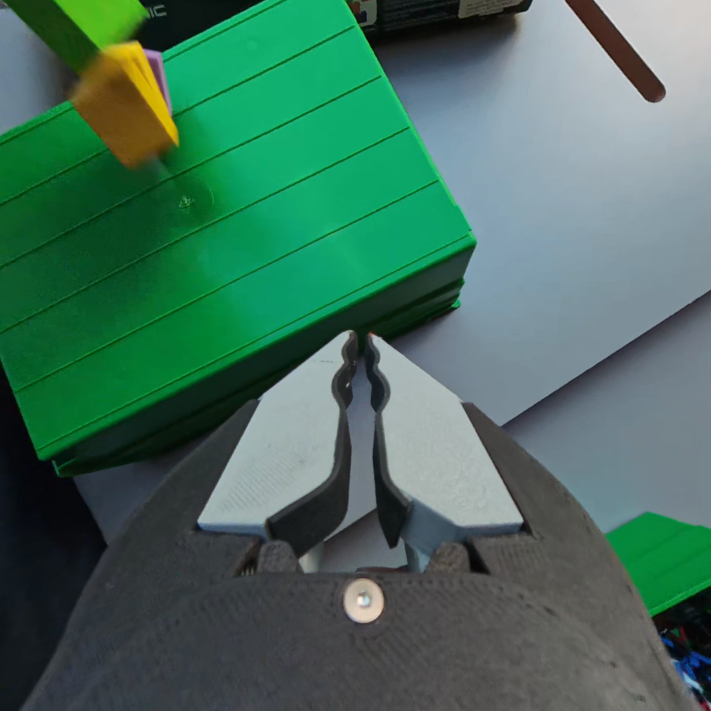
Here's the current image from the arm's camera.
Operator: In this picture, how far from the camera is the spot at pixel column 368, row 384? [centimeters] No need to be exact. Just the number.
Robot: 28
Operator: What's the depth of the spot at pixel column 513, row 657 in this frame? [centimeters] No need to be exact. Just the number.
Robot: 4
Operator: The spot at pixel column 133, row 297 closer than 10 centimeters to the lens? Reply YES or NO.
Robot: NO
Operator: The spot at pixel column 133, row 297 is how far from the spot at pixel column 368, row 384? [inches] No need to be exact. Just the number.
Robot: 7
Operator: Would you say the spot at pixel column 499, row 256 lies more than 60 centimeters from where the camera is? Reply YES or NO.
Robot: NO
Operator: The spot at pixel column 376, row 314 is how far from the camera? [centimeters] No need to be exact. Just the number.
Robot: 22
